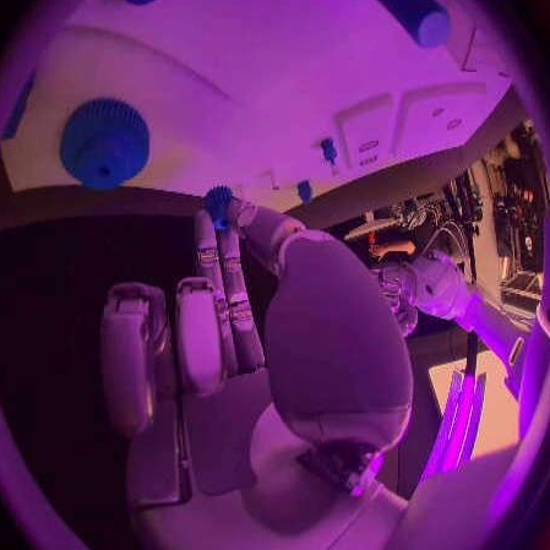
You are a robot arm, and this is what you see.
### I need to know which of the spot at column 312, row 177 and the spot at column 239, row 97 is farther from the camera.
The spot at column 312, row 177, it's more distant.

### Guess how far the spot at column 175, row 203 is from the lens.
It's about 188 millimeters away.

### Report the depth value at the spot at column 191, row 162.
Approximately 121 millimeters.

